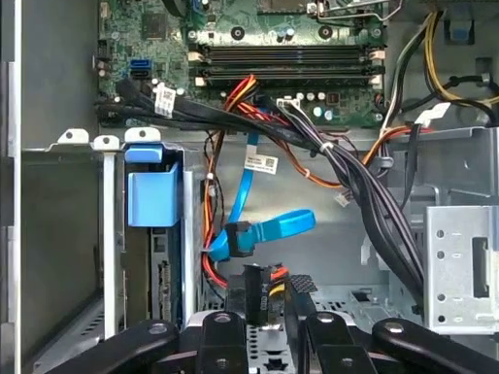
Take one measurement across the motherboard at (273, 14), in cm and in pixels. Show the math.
Real size ≈ 23.8 cm
Endpoints: (99, 10), (384, 18)
Size in the image = √((384 − 99)² + (18 − 10)²) = 285 px
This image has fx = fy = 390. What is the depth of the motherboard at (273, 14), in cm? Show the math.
Distance from the camera = focal length × real size ÷ size in the image = 390 × 23.8 ÷ 285 = 32.6 cm
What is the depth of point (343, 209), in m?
0.342
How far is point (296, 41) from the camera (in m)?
0.331
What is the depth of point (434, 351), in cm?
9.7
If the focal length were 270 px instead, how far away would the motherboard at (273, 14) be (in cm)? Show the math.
Distance from the camera = focal length × real size ÷ size in the image = 270 × 23.8 ÷ 285 = 22.5 cm
